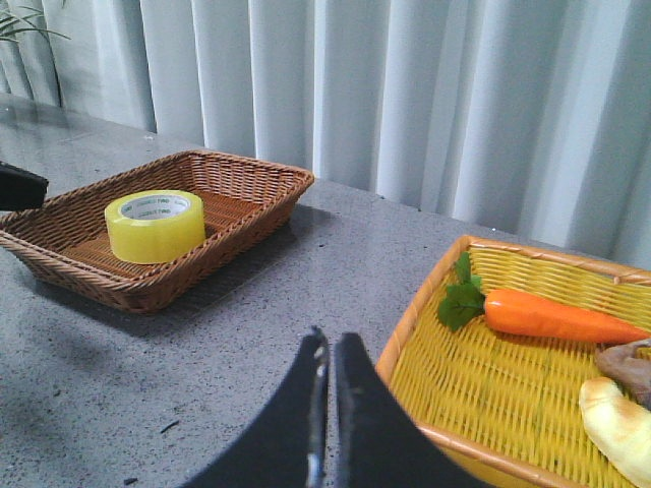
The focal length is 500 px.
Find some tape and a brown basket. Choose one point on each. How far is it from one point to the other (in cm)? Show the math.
Tape: at (156, 225), depth ≈ 54.9 cm
Brown basket: at (249, 218), depth ≈ 56.7 cm
Difference in the image plane ≈ 10.0 cm
Depth difference = 56.7 - 54.9 = 1.8 cm
Straight-line distance = sqrt(difference in the image plane^2 + depth difference^2) = sqrt(10.0^2 + 1.8^2) = 10.2 cm
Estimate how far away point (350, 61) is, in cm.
77.7
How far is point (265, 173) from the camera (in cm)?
71.6
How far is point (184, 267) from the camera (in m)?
0.478
